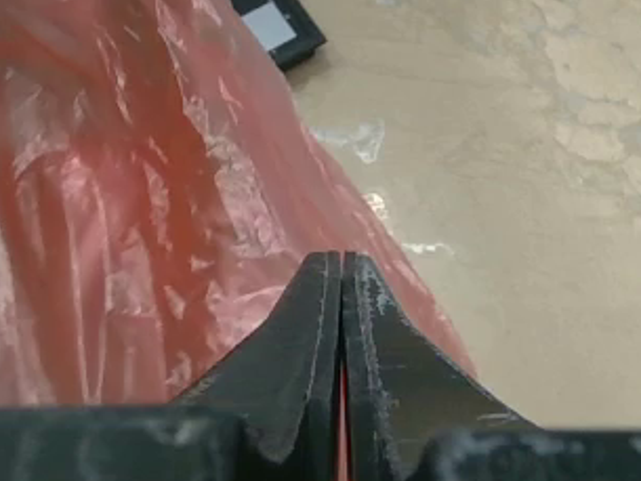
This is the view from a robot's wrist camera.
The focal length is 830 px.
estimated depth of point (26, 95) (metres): 0.186
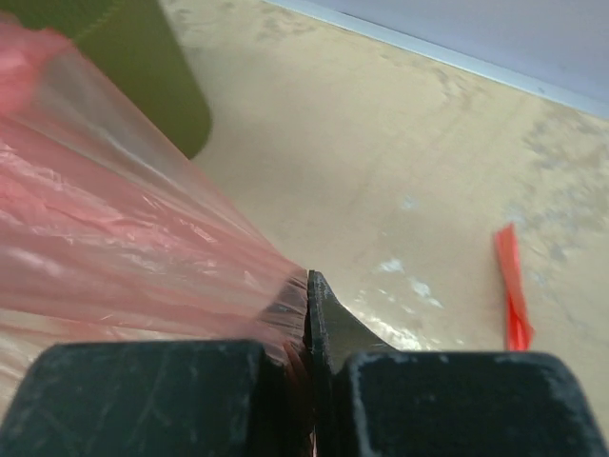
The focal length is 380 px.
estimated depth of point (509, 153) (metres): 0.403
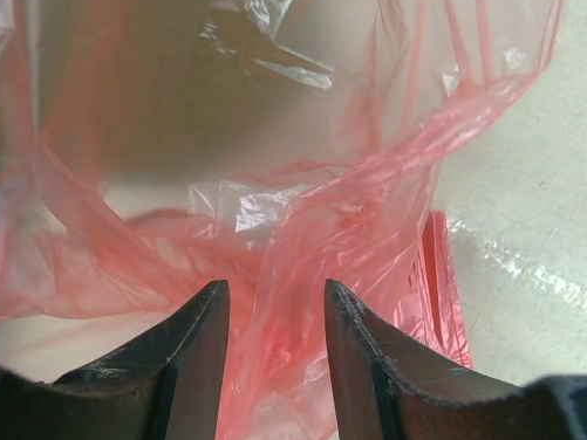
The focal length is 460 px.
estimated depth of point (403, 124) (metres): 0.286
